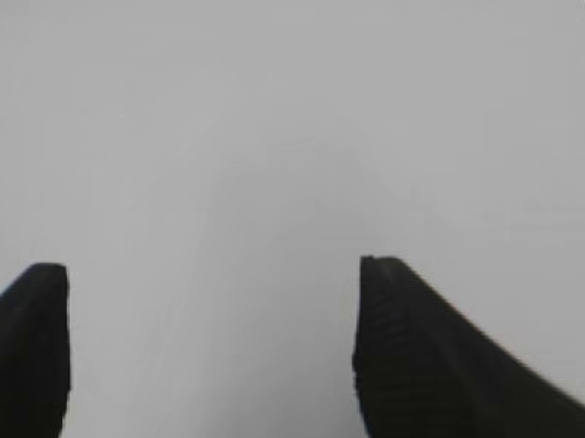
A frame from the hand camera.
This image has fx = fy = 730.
Input: Tell me which of pixel x=354, y=432 and pixel x=538, y=227 sits nearer to the lens.
Output: pixel x=354, y=432
Input: the depth at pixel x=309, y=73, in centimeters?
Output: 47.8
Input: What distance separates pixel x=553, y=263 from the camera, in centimeters?
Output: 41.9
Input: How far is pixel x=129, y=285 from where the picture was taken, in centimeters?
Output: 38.6
Input: depth of pixel x=530, y=238
(in centimeters)
Output: 42.6
Input: how far apart pixel x=354, y=432 and pixel x=309, y=73
(in centimeters)
Output: 23.0
